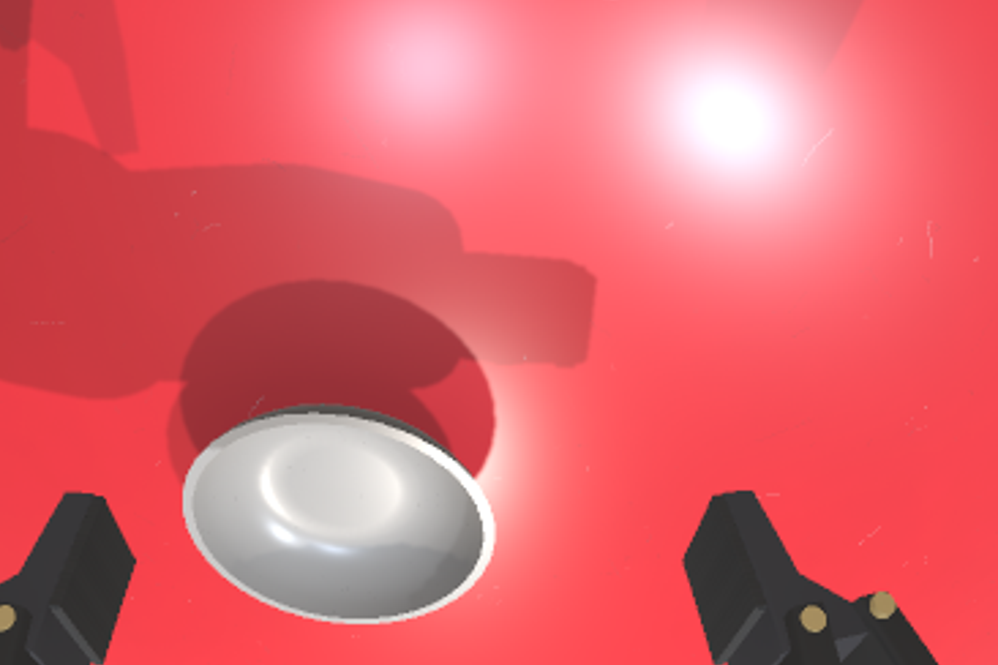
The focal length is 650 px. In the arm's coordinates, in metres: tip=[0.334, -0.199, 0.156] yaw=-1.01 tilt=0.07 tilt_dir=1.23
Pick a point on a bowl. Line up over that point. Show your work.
Bowl: at (339, 513)
Going straight down, the gripper lands at: (420, 356)
Error right in the picture ≈ -0.024 m
Error up in the picture ≈ -0.056 m
Picture right, in the arm's axes = (cos(yaw), sin(yaw)) = (cos(-1.01), sin(-1.01)) = (0.532, -0.847)
Picture up, in the arm's axes = (-sin(yaw), cos(yaw)) = (0.847, 0.532)
Move = error right × picture right + error up × picture up = -0.024 × (0.532, -0.847) + (-0.056) × (0.847, 0.532) = (-0.060, -0.009) m
Target = tip + move = (0.334, -0.199) + (-0.060, -0.009) = (0.274, -0.208) m
Distance to move = √((-0.060)² + (-0.009)²) = 0.061 m
Lined up to begin with (within 0.02 m)? 0.061 ≥ 0.02, so no
